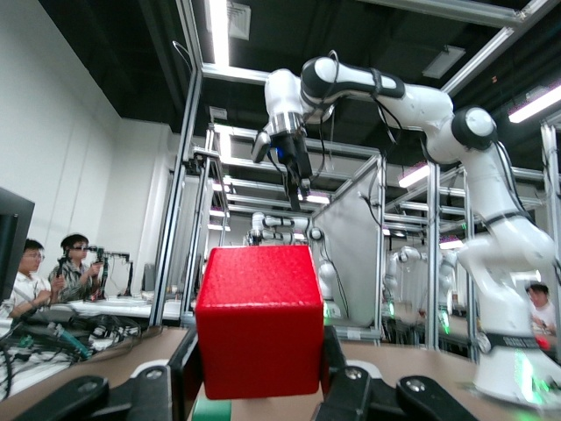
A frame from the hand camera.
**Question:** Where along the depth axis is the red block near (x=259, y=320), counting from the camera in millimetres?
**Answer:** 131 millimetres

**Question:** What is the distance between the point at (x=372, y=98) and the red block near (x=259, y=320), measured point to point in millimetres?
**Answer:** 894 millimetres

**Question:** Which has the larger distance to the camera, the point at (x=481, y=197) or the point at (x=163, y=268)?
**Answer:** The point at (x=163, y=268)

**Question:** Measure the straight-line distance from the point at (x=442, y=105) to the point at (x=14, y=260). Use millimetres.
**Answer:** 1321 millimetres

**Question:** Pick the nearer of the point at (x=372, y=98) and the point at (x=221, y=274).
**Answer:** The point at (x=221, y=274)

